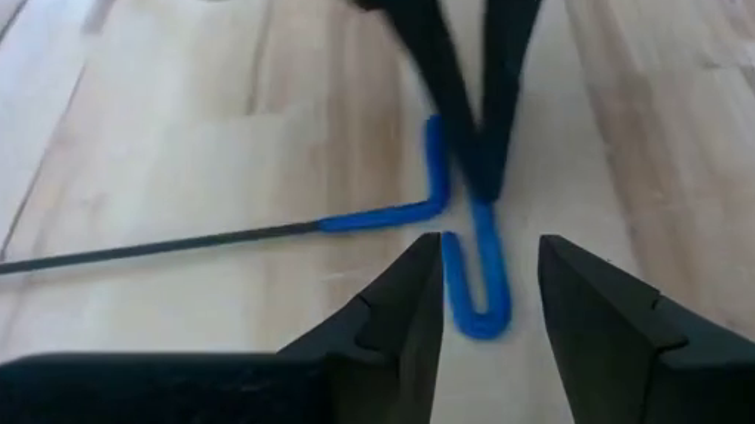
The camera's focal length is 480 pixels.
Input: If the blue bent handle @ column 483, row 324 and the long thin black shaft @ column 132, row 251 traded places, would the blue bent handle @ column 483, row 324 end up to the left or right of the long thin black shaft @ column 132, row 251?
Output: left
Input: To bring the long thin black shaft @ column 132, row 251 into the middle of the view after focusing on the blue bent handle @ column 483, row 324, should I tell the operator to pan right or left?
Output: left
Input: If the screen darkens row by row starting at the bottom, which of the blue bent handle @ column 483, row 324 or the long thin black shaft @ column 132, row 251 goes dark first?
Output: the blue bent handle
